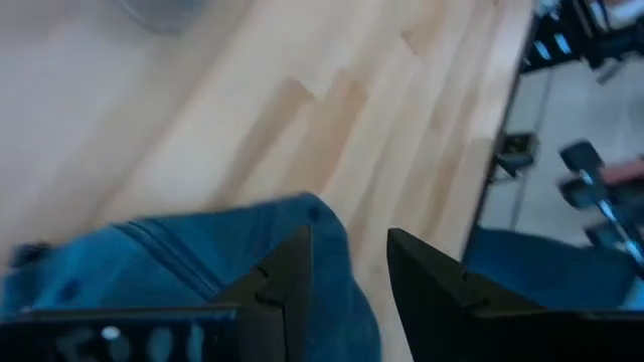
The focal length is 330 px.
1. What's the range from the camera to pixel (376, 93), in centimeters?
Around 35.4 cm.
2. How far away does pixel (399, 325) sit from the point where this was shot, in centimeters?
Around 35.6 cm.
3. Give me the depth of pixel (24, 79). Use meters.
Around 0.188 m.
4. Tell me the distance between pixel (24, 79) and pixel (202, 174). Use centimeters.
Around 11.4 cm.
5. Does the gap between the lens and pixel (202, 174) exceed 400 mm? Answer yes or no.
No.
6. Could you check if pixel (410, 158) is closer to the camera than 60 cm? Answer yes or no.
Yes.
